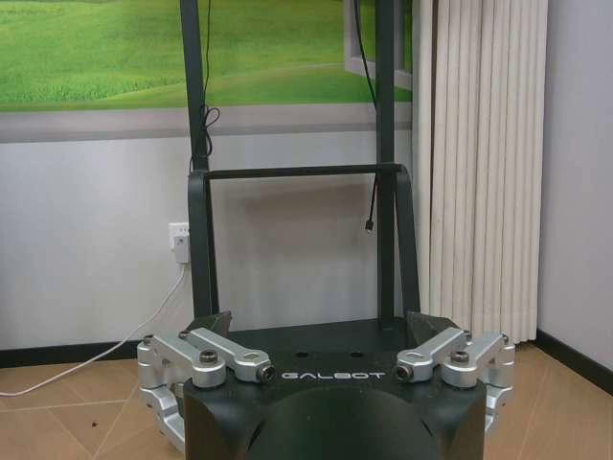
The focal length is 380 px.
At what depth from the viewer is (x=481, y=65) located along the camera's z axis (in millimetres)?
1033

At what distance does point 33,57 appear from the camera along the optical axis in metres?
1.038

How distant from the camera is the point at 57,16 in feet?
3.368

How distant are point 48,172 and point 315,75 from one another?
84.2cm

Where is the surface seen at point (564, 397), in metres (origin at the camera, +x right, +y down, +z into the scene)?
(0.655, 0.413, 0.921)

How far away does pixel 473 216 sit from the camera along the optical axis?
1.097 m

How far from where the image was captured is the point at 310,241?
3.964 ft

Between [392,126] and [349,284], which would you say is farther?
[349,284]

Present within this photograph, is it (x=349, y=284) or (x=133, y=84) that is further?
(x=349, y=284)

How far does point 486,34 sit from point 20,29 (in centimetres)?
127.7

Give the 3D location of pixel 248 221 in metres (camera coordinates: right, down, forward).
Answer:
(-0.166, -0.030, 1.178)

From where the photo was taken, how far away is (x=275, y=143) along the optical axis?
1.149 m

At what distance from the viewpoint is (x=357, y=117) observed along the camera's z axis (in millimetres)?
1160

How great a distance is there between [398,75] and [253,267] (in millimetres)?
751

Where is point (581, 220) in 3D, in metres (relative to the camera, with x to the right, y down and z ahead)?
(0.751, -0.028, 0.993)

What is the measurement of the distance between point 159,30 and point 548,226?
4.171ft

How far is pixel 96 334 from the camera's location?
1192mm

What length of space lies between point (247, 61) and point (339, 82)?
0.920 feet

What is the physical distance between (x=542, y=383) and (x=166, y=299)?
110.9 centimetres

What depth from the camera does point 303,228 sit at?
1.198 metres
